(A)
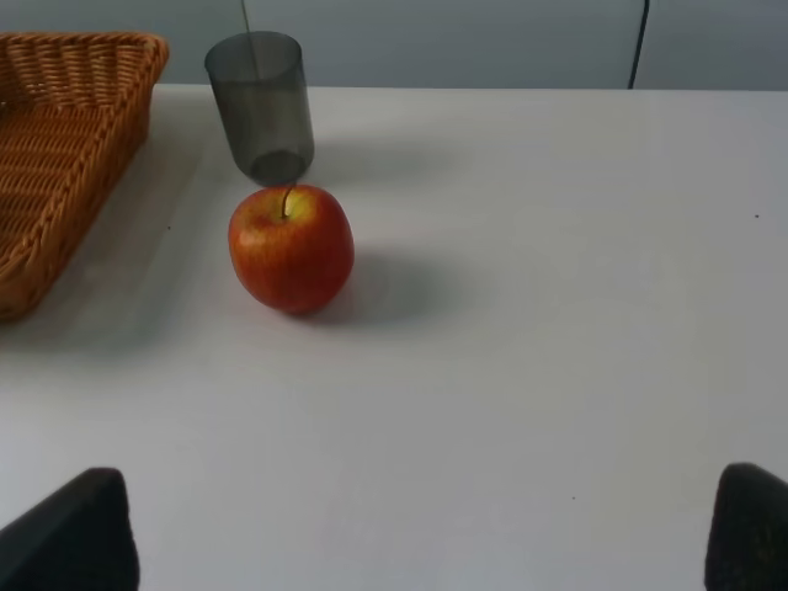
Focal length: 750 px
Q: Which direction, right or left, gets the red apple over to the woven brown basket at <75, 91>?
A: left
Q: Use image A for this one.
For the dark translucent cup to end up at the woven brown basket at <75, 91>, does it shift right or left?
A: left
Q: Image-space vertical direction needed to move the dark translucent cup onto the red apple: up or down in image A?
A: down
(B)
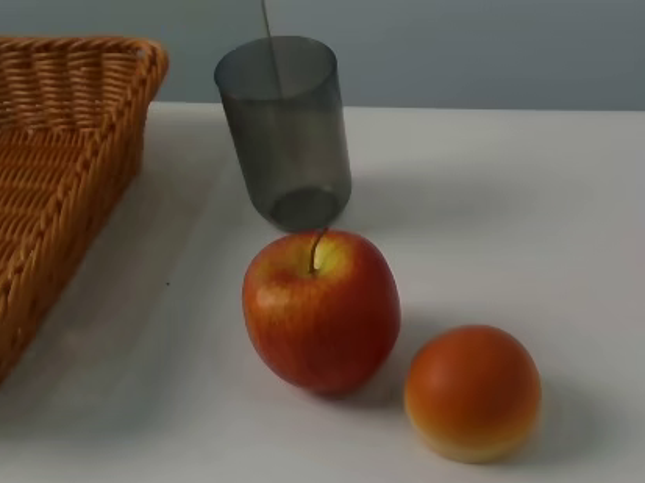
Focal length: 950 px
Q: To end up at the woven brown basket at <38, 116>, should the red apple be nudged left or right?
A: left
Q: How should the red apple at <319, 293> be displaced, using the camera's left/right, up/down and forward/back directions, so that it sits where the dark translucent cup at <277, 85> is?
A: 1.5 inches left, 5.1 inches up, 4.2 inches forward
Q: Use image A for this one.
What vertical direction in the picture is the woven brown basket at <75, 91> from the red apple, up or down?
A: up
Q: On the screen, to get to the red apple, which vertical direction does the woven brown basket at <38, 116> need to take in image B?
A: down
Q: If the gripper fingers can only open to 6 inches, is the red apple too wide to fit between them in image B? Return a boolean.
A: false
